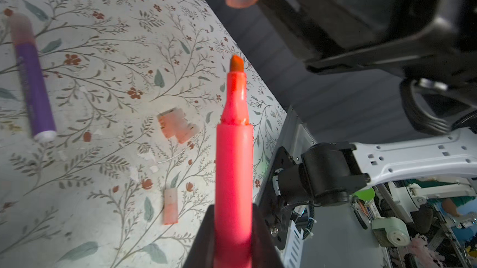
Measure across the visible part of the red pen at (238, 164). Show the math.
Real size ≈ 1.4 cm
Opposite edges: (216, 164), (252, 164)
Size in the image = 252 - 216 = 36 px
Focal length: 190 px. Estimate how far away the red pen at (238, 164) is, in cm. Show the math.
Distance = focal length × real size / size in the image = 190 × 1.4 / 36 = 7.4 cm
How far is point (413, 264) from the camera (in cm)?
98.4
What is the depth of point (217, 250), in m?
0.070
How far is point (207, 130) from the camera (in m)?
0.323
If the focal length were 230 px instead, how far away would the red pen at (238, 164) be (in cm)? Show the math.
Distance = focal length × real size / size in the image = 230 × 1.4 / 36 = 8.9 cm
